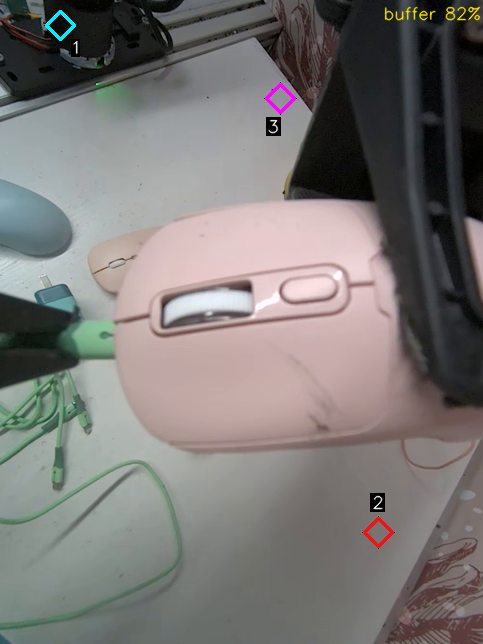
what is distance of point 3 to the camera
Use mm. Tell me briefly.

Maybe 513 millimeters.

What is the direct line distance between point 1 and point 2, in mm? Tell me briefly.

About 674 millimeters.

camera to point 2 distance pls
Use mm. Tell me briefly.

About 406 millimeters from the camera.

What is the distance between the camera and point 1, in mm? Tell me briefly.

Around 354 millimeters.

